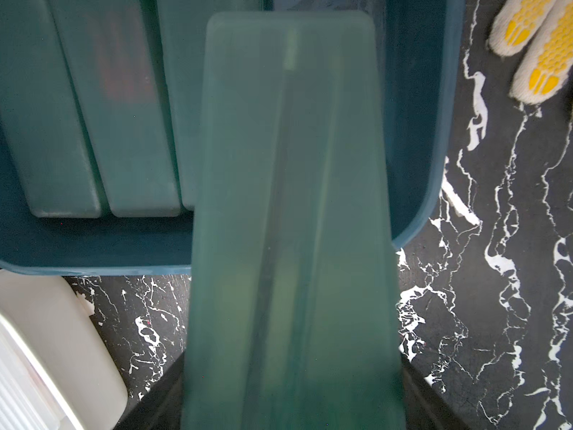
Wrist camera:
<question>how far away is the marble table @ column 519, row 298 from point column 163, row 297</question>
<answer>Around 0.364 metres, point to point.</answer>
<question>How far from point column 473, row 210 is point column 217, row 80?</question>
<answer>Roughly 0.223 metres in a straight line.</answer>
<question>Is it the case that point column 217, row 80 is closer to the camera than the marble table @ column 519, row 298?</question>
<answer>yes</answer>
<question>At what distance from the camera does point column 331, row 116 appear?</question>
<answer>Approximately 0.081 metres.</answer>
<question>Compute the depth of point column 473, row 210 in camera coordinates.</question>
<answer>Roughly 0.202 metres from the viewpoint.</answer>
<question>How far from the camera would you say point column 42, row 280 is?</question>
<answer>It's roughly 0.244 metres from the lens.</answer>
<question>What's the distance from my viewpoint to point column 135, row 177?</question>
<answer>It's 0.198 metres away.</answer>
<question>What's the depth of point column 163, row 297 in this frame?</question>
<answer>Roughly 0.279 metres from the viewpoint.</answer>
